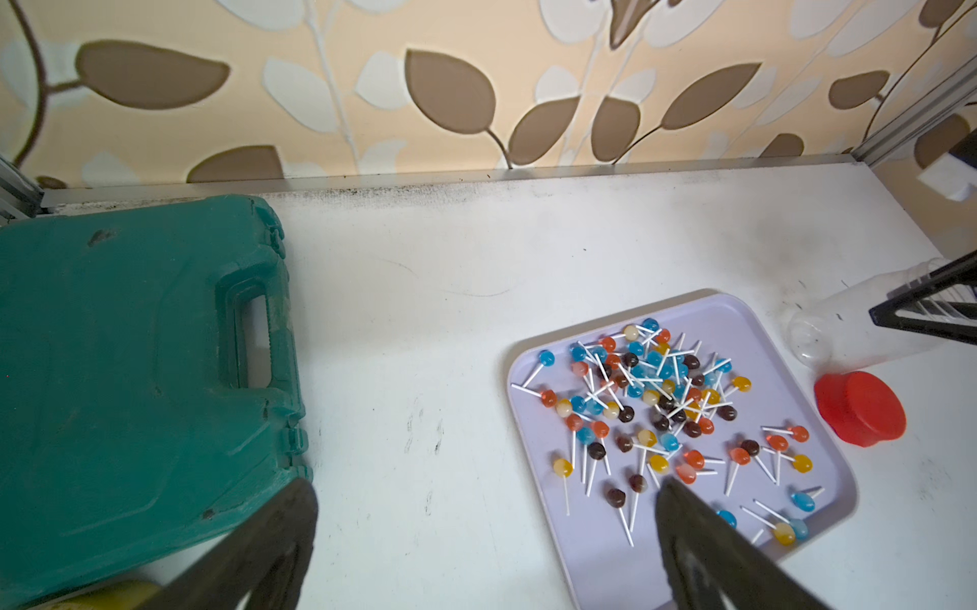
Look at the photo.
What's the camera depth reading for the lilac tray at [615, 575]? Answer in a sentence.
It's about 27.3 cm away.
How far are the gripper fingertips from the green case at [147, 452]? Tell me briefly.
roughly 24.4 cm
Is the lilac tray sitting left or right of the fingertips? Tell me briefly.
Right, I think.
Would you say the end effector should go up or down, in its camera view, to point directly at the lilac tray? Answer in a sentence.
The answer is down.
